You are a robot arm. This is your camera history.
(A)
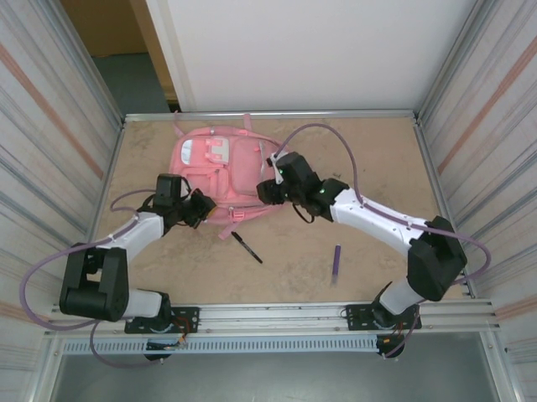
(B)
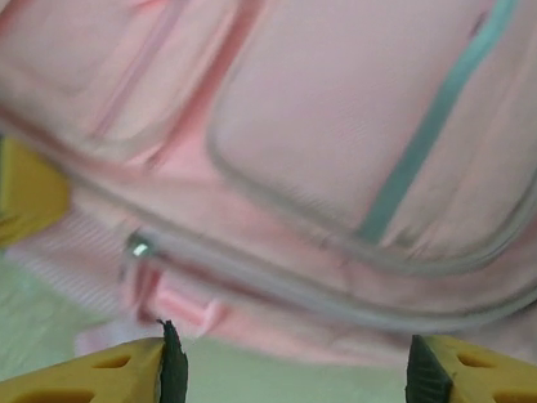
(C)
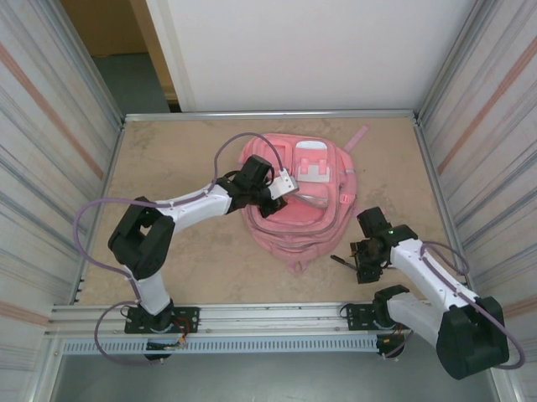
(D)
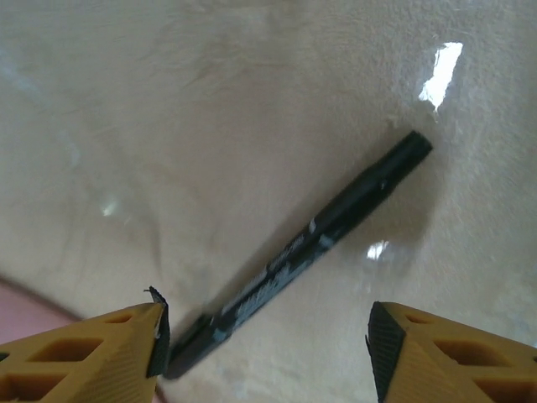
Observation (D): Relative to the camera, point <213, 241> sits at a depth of 10.6 centimetres.
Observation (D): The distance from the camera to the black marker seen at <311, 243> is 9.4 centimetres.
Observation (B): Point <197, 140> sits 23.7 centimetres from the camera.
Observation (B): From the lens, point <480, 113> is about 19.7 centimetres away.
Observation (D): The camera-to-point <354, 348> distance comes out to 12.8 centimetres.
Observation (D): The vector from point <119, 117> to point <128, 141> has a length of 0.7 centimetres.
